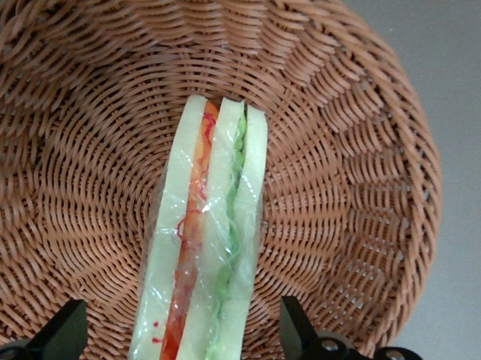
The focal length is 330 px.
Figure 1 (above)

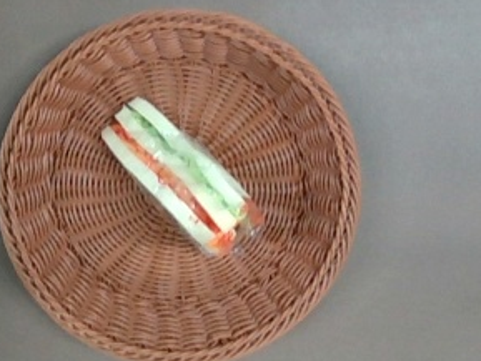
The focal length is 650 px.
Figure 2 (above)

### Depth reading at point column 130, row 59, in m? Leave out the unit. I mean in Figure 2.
0.527

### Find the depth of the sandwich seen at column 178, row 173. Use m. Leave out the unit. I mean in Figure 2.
0.503

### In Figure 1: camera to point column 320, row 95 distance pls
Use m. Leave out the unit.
0.202

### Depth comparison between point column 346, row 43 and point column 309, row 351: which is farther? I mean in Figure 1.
point column 346, row 43

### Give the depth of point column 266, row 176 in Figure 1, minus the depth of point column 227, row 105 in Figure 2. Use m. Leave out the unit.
-0.329

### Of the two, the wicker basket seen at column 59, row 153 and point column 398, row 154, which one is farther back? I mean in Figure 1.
wicker basket seen at column 59, row 153

